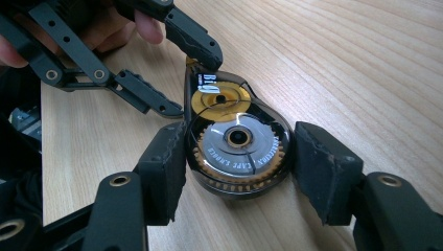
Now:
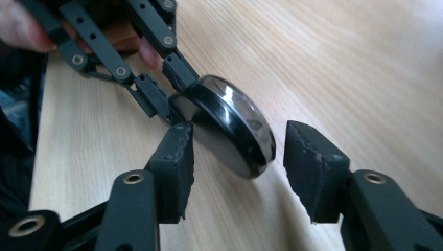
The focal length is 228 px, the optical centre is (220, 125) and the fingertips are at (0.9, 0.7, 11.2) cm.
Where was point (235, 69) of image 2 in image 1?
[224, 46]
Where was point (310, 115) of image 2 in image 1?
[311, 80]
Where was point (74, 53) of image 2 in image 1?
[48, 68]
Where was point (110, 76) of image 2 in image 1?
[91, 83]
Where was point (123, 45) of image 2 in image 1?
[109, 44]
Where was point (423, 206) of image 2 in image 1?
out of view
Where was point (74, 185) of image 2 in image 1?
[80, 194]
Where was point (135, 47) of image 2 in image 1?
[122, 42]
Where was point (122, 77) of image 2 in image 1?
[102, 80]
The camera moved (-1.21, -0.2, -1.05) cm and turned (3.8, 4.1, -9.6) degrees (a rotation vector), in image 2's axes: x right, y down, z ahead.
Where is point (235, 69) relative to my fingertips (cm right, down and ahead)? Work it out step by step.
In image 1: (224, 46)
Lens distortion: small
Without the rotation = (224, 46) rotated by (-3.8, -4.1, 9.6) degrees = (219, 63)
Parallax in x = 219 - 235 = -16 px
Pixels from centre = 219 - 220 = -1 px
Depth = (focal length × move right - pixels from centre × move ahead) / parallax = (228 × (-1.21) - (-1) × (-1.05)) / (-16) = (-275.88 - 1.05) / (-16) = -276.93 / (-16) = 17.3 cm
Right of the camera = (x - centre x) × depth / focal length = (235 - 220) × 17.3 / 228 = 1.1 cm
Down from the camera = (y - centre y) × depth / focal length = (69 - 125) × 17.3 / 228 = -4.2 cm
Offset = (right, down, depth) - fingertips = (1.1, -4.2, 17.3) - (0.9, 0.7, 11.2) = (0.2, -4.9, 6.1) cm
Between the fingers? no
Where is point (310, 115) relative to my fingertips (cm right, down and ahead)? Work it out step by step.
In image 1: (311, 80)
Lens distortion: small
Without the rotation = (311, 80) rotated by (-3.8, -4.1, 9.6) degrees = (297, 110)
Parallax in x = 297 - 310 = -13 px
Pixels from centre = 297 - 220 = 77 px
Depth = (focal length × move right - pixels from centre × move ahead) / parallax = (228 × (-1.21) - 77 × (-1.05)) / (-13) = (-275.88 - (-80.85)) / (-13) = -195.03 / (-13) = 15.0 cm
Right of the camera = (x - centre x) × depth / focal length = (310 - 220) × 15.0 / 228 = 5.9 cm
Down from the camera = (y - centre y) × depth / focal length = (115 - 125) × 15.0 / 228 = -0.7 cm
Offset = (right, down, depth) - fingertips = (5.9, -0.7, 15.0) - (0.9, 0.7, 11.2) = (5.0, -1.4, 3.8) cm
Between the fingers? no
